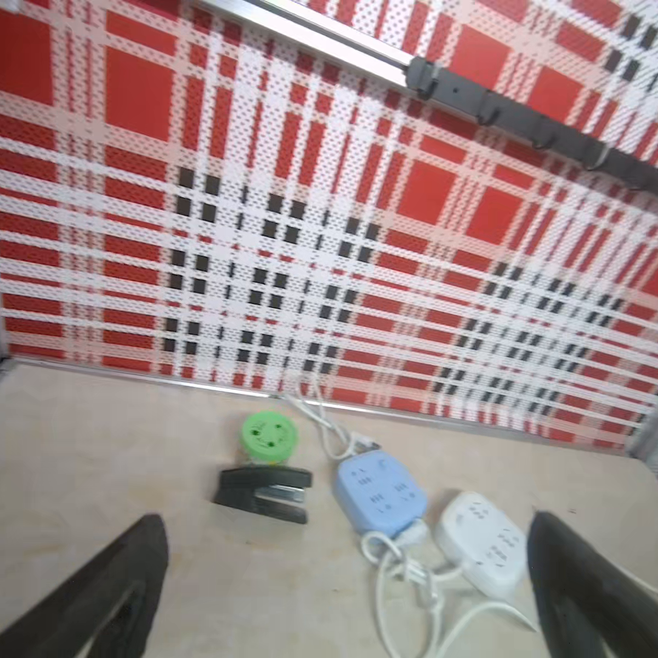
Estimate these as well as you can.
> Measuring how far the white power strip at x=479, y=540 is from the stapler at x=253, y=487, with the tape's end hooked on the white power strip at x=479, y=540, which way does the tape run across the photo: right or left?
left
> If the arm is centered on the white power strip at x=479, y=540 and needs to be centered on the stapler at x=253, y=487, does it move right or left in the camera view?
left
